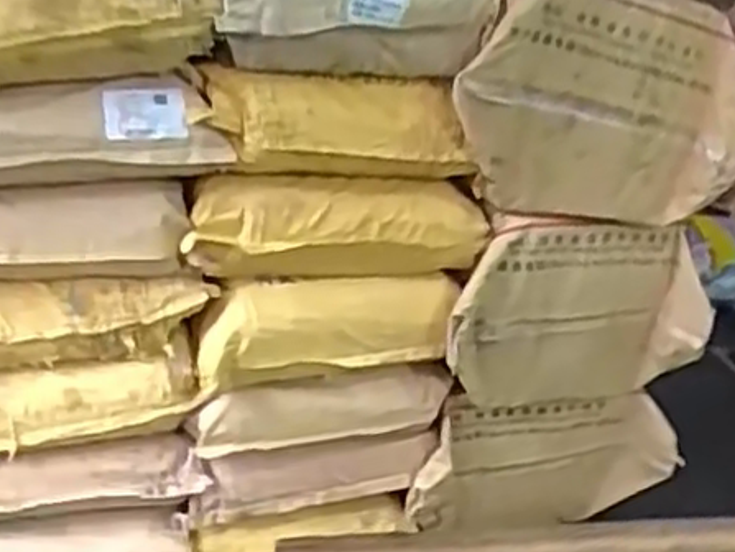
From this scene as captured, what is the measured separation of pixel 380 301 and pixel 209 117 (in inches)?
14.94

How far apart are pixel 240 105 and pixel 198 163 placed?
0.097 meters

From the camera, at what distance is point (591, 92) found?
1352mm

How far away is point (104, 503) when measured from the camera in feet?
4.700

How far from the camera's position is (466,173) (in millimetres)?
1420

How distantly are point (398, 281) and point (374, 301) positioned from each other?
0.047 meters

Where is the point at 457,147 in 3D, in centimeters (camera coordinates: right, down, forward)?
(12.7, -18.1, 138.5)

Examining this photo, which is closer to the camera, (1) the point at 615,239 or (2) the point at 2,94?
(2) the point at 2,94

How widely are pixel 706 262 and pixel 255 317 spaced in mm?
1643

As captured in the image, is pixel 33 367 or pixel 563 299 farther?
pixel 563 299

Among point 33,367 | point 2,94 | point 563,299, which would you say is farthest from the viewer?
point 563,299

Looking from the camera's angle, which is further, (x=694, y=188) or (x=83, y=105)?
(x=694, y=188)

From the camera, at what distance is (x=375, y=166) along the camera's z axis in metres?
1.384

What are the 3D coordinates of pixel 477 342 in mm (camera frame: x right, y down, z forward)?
(164, 99, 1470)

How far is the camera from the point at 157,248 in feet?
4.372

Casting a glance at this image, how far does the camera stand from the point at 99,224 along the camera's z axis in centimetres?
131.7

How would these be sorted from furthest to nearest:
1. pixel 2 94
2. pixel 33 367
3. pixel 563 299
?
pixel 563 299, pixel 33 367, pixel 2 94

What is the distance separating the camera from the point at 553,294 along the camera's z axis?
1474mm

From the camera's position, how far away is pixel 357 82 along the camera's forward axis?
1362mm

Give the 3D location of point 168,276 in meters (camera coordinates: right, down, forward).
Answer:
(-0.273, 0.001, 1.347)

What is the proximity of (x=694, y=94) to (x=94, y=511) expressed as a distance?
3.452ft

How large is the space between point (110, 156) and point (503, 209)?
55.6 centimetres

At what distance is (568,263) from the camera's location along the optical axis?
145.2 centimetres
